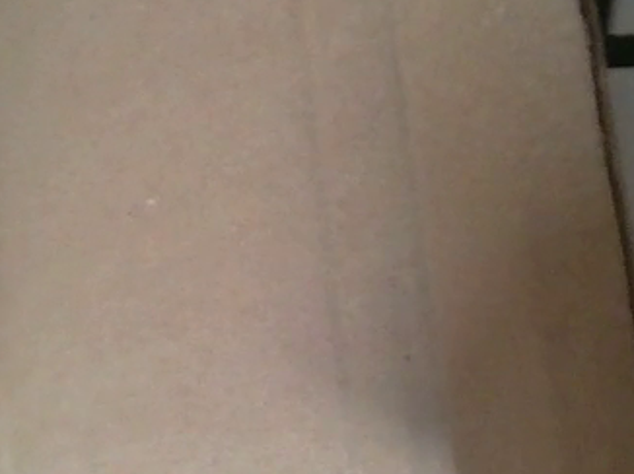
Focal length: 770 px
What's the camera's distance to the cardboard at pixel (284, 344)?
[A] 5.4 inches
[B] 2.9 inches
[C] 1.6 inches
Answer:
A
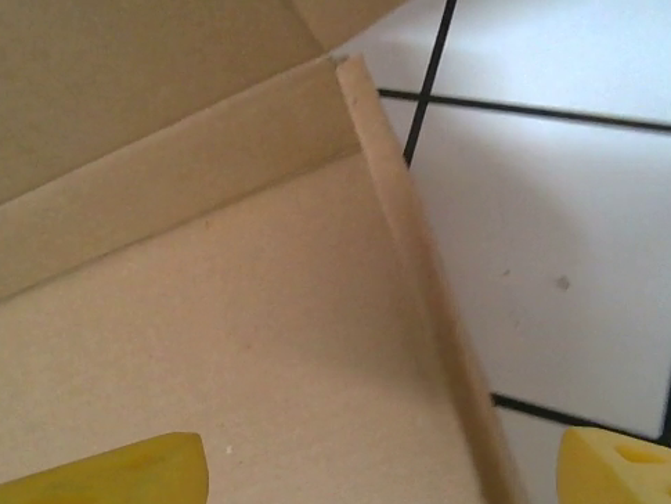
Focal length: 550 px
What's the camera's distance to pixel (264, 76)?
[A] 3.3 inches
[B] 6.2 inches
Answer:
B
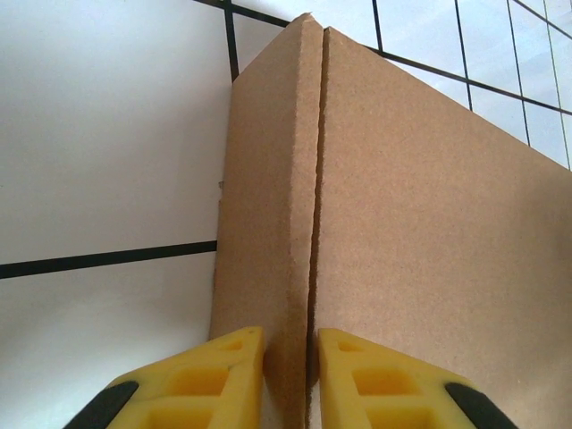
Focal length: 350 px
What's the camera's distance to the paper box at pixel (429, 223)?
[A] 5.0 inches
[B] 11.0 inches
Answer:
A
